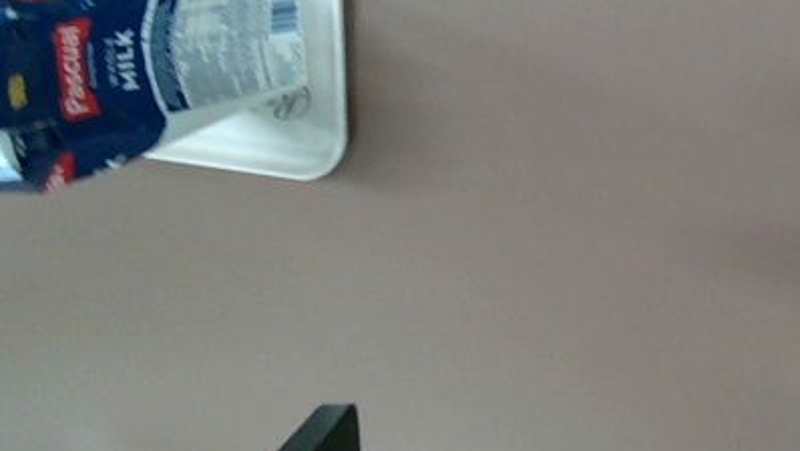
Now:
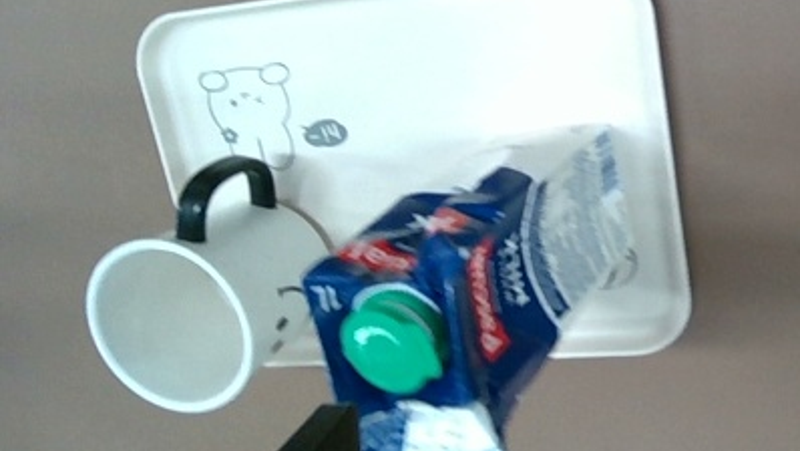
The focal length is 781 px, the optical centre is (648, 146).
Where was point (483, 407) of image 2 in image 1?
[21, 142]
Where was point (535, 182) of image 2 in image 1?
out of view
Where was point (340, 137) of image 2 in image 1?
out of view
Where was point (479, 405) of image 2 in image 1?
[16, 139]
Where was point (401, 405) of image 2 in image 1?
out of view
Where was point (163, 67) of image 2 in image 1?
out of view
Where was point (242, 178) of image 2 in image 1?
out of view
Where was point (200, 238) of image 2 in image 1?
out of view
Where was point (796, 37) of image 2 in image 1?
out of view
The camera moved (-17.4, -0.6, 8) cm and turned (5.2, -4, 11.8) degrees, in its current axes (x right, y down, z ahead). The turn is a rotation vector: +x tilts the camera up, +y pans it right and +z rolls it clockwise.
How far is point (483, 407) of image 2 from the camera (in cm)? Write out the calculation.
Same point in image 1: (21, 142)
Lens distortion: too large to triangulate
Estimated depth ≈ 25.1 cm
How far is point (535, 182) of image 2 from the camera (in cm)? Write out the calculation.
Same point in image 1: out of view, so can't triangulate
Estimated depth ≈ 32.1 cm
